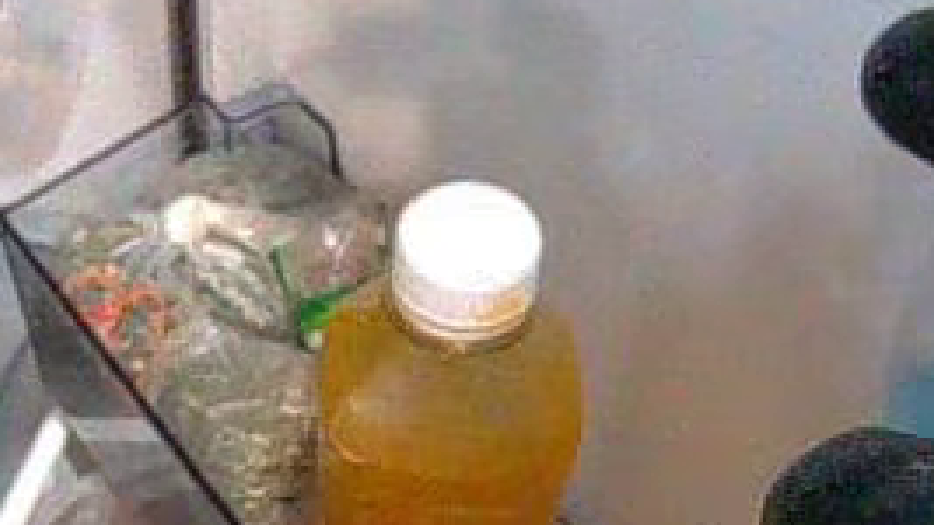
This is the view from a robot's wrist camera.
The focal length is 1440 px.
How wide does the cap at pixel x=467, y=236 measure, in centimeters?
2.9
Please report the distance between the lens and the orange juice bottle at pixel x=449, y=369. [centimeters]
30.6
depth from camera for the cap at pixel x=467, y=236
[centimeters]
28.7
